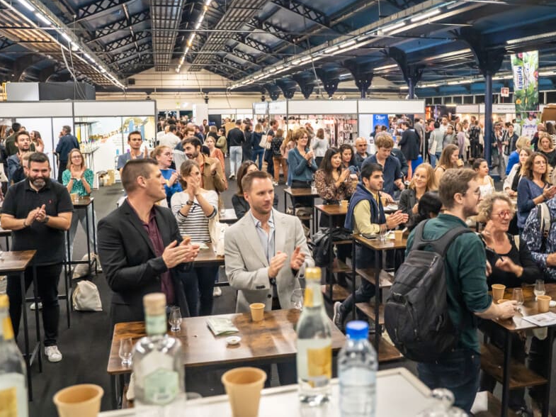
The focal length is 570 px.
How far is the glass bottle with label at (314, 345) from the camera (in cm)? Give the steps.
Endpoints: (314, 267), (314, 407)
True size ≈ 31.6 cm
Size in the image = 407 - 267 = 140 px
Depth = focal length × true size / size in the image = 570 × 31.6 / 140 = 128.7 cm
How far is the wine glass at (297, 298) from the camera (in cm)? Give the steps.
Endpoints: (297, 288), (296, 309)
True size ≈ 11.1 cm
Size in the image = √((297 - 296)² + (309 - 288)²) = 21 px
Depth = focal length × true size / size in the image = 570 × 11.1 / 21 = 301.3 cm
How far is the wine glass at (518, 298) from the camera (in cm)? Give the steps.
Endpoints: (517, 287), (519, 309)
True size ≈ 12.2 cm
Size in the image = √((519 - 517)² + (309 - 287)²) = 22 px
Depth = focal length × true size / size in the image = 570 × 12.2 / 22 = 316.1 cm
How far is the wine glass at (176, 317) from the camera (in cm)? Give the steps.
Endpoints: (175, 306), (175, 332)
True size ≈ 12.3 cm
Size in the image = 332 - 306 = 26 px
Depth = focal length × true size / size in the image = 570 × 12.3 / 26 = 269.7 cm
